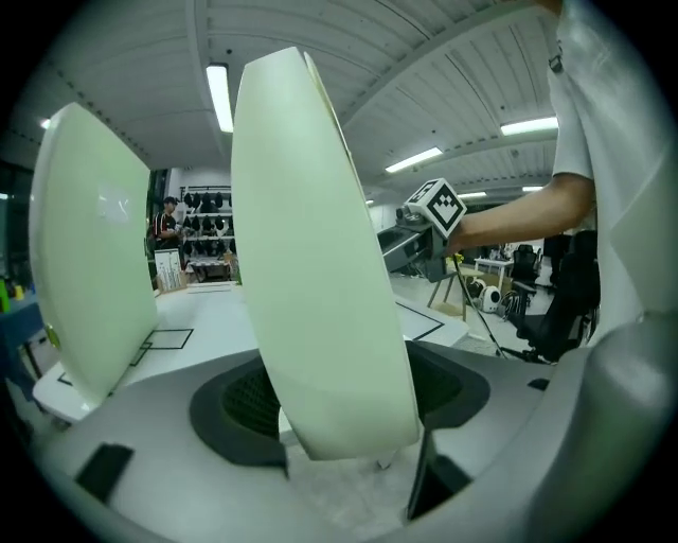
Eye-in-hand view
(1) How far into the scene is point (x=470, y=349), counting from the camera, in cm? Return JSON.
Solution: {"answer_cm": 123.2}
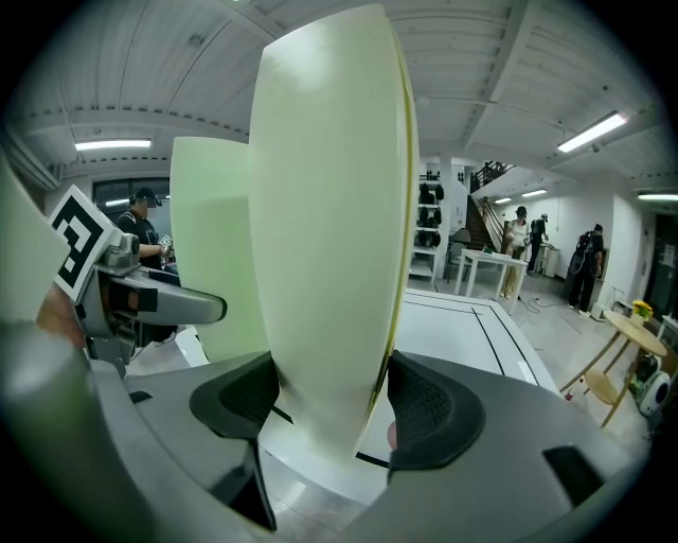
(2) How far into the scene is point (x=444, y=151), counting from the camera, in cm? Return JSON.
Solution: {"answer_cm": 239.4}
